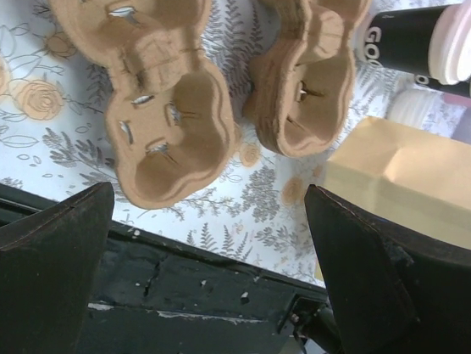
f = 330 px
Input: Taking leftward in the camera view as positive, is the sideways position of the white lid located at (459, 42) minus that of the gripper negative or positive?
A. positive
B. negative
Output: B.
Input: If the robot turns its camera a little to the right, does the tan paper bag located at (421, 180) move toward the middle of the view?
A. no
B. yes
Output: B.
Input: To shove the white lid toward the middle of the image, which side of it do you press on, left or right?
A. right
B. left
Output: A.
